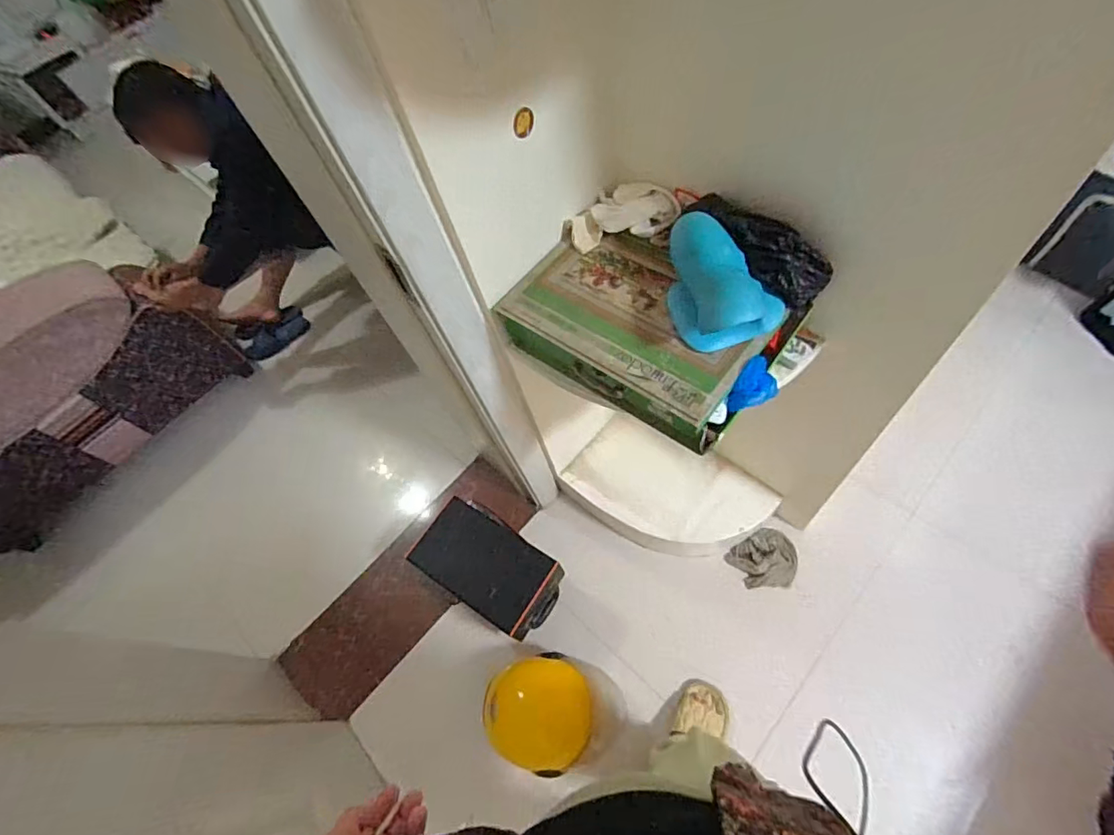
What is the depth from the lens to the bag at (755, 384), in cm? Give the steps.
Edges: (725, 403), (776, 379)
Real size across the line of sight ≈ 7.7 cm
Size in the image = √((776 - 725)² + (403 - 379)²) = 56 px
Focal length ≈ 510 px
Distance from the camera = focal length · real size / size in the image = 510 · 7.7 / 56 = 70.1 cm
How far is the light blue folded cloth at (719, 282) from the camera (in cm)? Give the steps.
Edges: (681, 215), (773, 332)
Real size across the line of sight ≈ 20.8 cm
Size in the image = √((773 - 681)² + (332 - 215)²) = 149 px
Distance from the camera = focal length · real size / size in the image = 510 · 20.8 / 149 = 71.2 cm
